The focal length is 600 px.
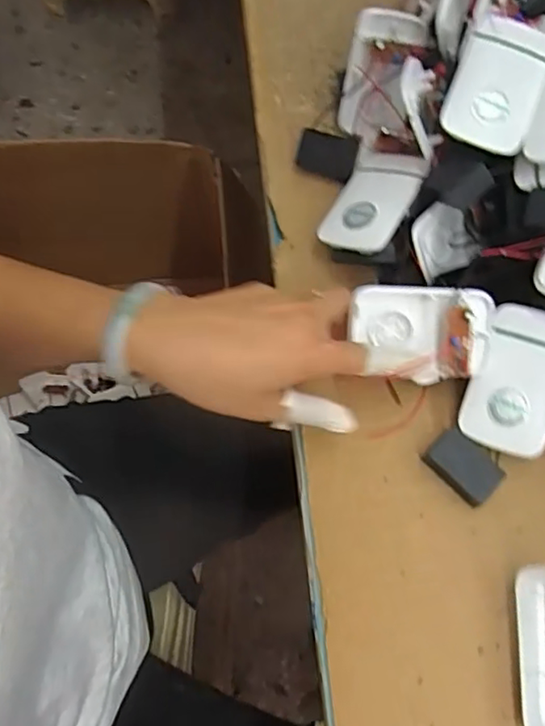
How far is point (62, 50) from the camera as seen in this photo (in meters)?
1.537

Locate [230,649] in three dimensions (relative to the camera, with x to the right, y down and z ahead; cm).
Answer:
(-7.0, 49.5, 106.4)

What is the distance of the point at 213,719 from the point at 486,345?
1.336 ft

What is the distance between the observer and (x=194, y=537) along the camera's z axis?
1.889 ft

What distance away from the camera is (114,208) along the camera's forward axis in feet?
3.361

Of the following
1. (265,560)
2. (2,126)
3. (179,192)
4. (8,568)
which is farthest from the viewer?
(2,126)

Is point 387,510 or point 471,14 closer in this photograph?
point 387,510

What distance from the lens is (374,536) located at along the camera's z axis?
15.61 inches

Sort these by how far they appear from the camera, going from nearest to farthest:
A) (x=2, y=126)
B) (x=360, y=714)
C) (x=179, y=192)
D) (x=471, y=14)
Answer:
(x=360, y=714)
(x=471, y=14)
(x=179, y=192)
(x=2, y=126)

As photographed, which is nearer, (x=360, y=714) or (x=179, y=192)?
(x=360, y=714)

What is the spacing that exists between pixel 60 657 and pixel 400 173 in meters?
0.391

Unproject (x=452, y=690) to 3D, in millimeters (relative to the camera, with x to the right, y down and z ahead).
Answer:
(107, 195, 358)

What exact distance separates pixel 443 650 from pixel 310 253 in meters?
0.291

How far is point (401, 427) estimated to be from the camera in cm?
41.6

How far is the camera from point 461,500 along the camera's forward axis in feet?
1.315

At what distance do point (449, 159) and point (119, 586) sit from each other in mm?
399

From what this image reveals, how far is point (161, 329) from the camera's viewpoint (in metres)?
0.327

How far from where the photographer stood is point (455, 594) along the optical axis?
37.8cm

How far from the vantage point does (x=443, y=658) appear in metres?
0.364

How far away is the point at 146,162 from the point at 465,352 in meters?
0.740

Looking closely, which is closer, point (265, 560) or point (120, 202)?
point (120, 202)

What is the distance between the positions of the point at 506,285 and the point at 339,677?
273 mm

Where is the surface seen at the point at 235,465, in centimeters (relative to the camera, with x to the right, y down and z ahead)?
(-3.2, 9.1, 54.7)
